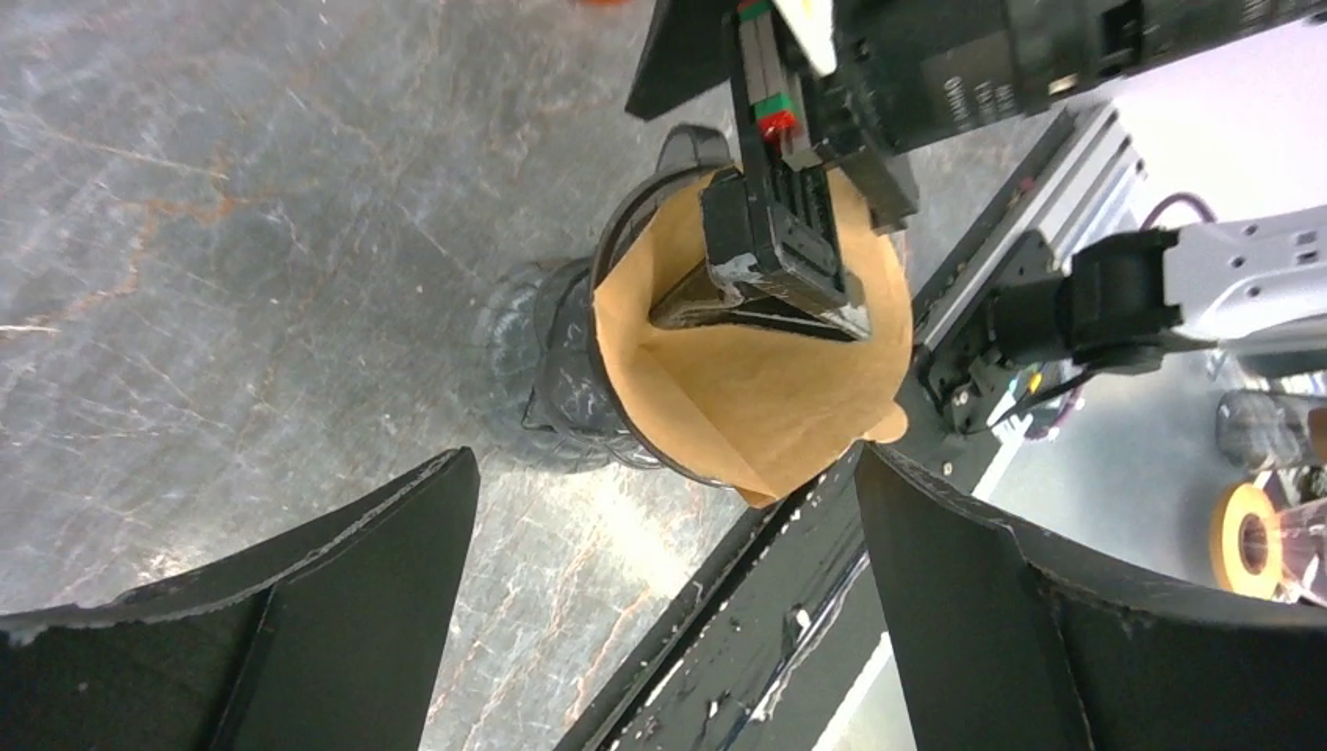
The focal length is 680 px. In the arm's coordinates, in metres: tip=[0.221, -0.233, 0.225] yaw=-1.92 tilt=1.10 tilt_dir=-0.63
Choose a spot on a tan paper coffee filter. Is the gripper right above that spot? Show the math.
Tan paper coffee filter: at (753, 402)
Where the gripper would land: (467, 470)
Gap right in the image ≈ 0.053 m
Gap up in the image ≈ 0.020 m
Image right, in the arm's axes = (cos(yaw), sin(yaw)) = (cos(-1.92), sin(-1.92)) = (-0.342, -0.940)
Image up, in the arm's axes = (-sin(yaw), cos(yaw)) = (0.940, -0.342)
Move = gap right × image right + gap up × image up = 0.053 × (-0.342, -0.940) + 0.020 × (0.940, -0.342) = (0.001, -0.057) m
Target = tip + move = (0.221, -0.233) + (0.001, -0.057) = (0.222, -0.290) m
Distance to move = √(0.001² + (-0.057)²) = 0.057 m
Lined up (within 0.02 m)? 0.057 ≥ 0.02, so no
